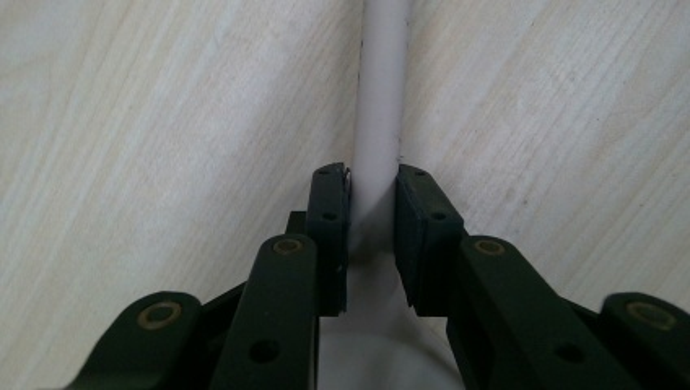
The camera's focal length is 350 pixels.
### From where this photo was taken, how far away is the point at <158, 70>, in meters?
0.115 m

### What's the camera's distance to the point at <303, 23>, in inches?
4.4 in

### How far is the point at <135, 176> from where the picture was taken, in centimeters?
11.7 cm

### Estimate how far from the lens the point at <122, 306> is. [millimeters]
119 mm

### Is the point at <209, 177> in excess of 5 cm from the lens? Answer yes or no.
yes

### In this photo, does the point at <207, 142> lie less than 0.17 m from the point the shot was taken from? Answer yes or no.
yes

